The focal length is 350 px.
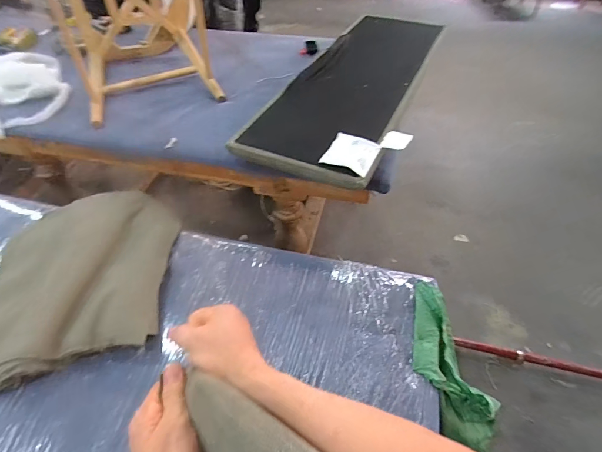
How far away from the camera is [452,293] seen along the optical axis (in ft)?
5.231

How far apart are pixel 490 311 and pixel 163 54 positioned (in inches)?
69.59

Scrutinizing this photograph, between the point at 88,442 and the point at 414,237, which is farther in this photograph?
the point at 414,237

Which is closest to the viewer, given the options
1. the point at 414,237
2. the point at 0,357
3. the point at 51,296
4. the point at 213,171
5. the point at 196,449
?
the point at 196,449

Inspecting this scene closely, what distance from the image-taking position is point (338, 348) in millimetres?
767

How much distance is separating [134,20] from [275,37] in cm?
59.1

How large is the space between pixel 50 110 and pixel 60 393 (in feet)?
3.202

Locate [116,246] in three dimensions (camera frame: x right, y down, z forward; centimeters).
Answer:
(-48.7, 5.5, 91.8)

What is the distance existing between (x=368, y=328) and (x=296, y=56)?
1.229 meters

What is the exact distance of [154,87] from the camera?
1293 mm

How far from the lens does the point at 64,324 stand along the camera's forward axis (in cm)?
76.6

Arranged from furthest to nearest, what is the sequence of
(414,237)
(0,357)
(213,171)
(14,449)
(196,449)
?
(414,237), (213,171), (0,357), (14,449), (196,449)

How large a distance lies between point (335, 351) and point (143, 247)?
1.848 feet

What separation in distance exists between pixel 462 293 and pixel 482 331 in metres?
0.175

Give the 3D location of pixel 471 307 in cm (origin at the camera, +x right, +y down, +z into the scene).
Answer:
(75.4, 36.0, 154.6)

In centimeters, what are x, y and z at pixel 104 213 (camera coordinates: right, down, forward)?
(-55.4, -3.4, 98.2)

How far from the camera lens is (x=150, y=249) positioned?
92.6 cm

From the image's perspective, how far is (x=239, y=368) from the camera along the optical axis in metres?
0.370

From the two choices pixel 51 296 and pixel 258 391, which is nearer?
pixel 258 391

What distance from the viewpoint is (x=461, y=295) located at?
1569 millimetres

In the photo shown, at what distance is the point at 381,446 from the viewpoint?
0.994ft

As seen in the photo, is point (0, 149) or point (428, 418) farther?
point (0, 149)

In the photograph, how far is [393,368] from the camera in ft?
2.393
